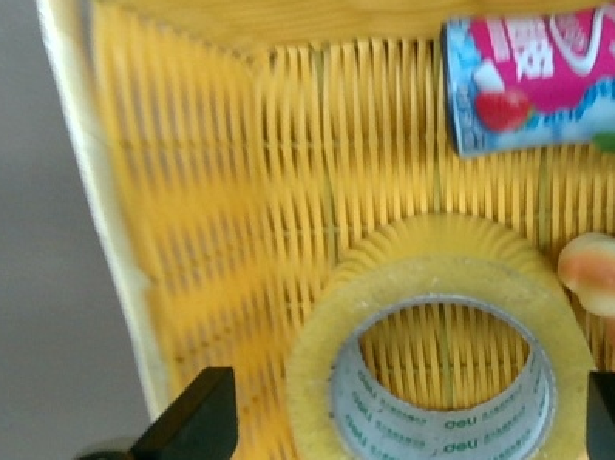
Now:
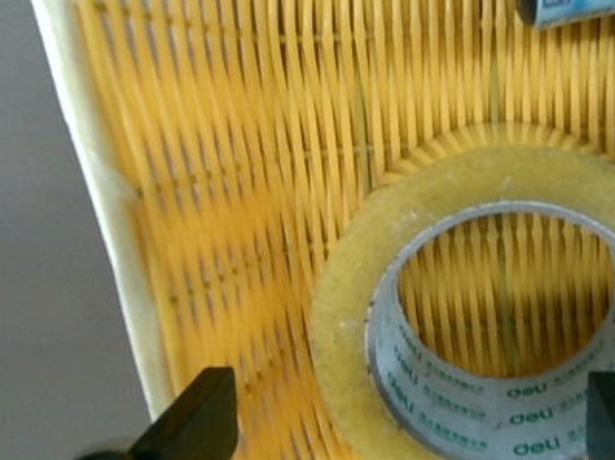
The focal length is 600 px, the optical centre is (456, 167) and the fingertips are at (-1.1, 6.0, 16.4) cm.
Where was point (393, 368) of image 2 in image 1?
[350, 410]
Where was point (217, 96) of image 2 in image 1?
[214, 195]
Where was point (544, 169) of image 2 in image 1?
[462, 272]
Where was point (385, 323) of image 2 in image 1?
[345, 375]
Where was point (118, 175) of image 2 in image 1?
[138, 270]
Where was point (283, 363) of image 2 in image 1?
[265, 398]
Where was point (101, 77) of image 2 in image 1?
[127, 200]
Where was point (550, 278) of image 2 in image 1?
[482, 333]
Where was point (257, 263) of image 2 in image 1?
[244, 321]
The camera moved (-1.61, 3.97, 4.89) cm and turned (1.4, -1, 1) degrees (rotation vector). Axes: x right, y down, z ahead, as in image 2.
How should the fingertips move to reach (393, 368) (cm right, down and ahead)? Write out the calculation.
In image 1: (350, 410)
Lens distortion: small
With the camera's turn undone = (350, 410) rotated by (-1.4, 1, -1) degrees = (364, 428)
Parallax in y = 428 - 368 = 60 px
Pixels from centre = 428 - 167 = 261 px
Depth = (focal length × move down - pixels from centre × move ahead) / parallax = (600 × 3.97 - 261 × 4.89) / 60 = (2382 - 1276.29) / 60 = 1105.71 / 60 = 18.4 cm
Right of the camera = (x - centre x) × depth / focal length = (393 - 456) × 18.4 / 600 = -1.9 cm
Down from the camera = (y - centre y) × depth / focal length = (368 - 167) × 18.4 / 600 = 6.2 cm
Offset = (right, down, depth) - fingertips = (-1.9, 6.2, 18.4) - (-1.1, 6.0, 16.4) = (-0.8, 0.2, 2.0) cm
Between the fingers? no
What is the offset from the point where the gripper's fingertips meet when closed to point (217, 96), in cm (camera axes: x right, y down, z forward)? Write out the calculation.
In image 1: (214, 195)
Lens distortion: small
With the camera's turn undone = (214, 195) rotated by (-1.4, 1, -1) degrees = (226, 214)
Parallax in y = 214 - 96 = 118 px
Pixels from centre = 214 - 167 = 47 px
Depth = (focal length × move down - pixels from centre × move ahead) / parallax = (600 × 3.97 - 47 × 4.89) / 118 = (2382 - 229.83) / 118 = 2152.17 / 118 = 18.2 cm
Right of the camera = (x - centre x) × depth / focal length = (217 - 456) × 18.2 / 600 = -7.2 cm
Down from the camera = (y - centre y) × depth / focal length = (96 - 167) × 18.2 / 600 = -2.2 cm
Offset = (right, down, depth) - fingertips = (-7.2, -2.2, 18.2) - (-1.1, 6.0, 16.4) = (-6.1, -8.2, 1.8) cm
Between the fingers? no
